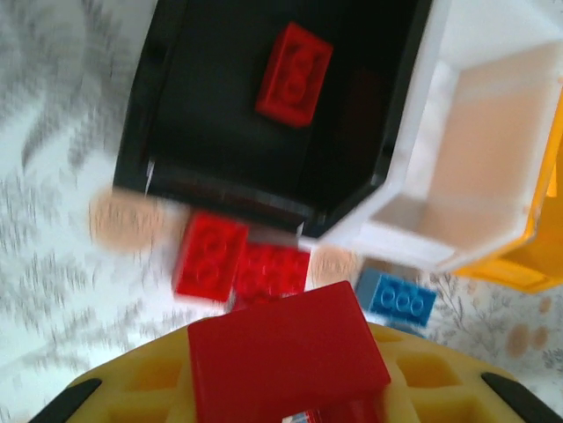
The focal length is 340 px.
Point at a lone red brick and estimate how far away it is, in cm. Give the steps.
Location: (295, 62)
Edge pixels: (280, 121), (308, 32)
Size in the image = sqrt((308 - 280)^2 + (121 - 32)^2) = 93 px
True size ≈ 5.6 cm
Depth = focal length * true size / size in the image = 340 * 5.6 / 93 = 20.5 cm
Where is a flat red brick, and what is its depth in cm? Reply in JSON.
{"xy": [286, 352], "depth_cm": 5.9}
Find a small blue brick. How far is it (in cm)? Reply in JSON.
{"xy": [400, 300], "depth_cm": 26.7}
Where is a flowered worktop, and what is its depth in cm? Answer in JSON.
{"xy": [53, 291], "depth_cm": 18.6}
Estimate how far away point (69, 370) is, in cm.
19.4
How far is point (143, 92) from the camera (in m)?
0.13
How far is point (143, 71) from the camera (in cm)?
12.4
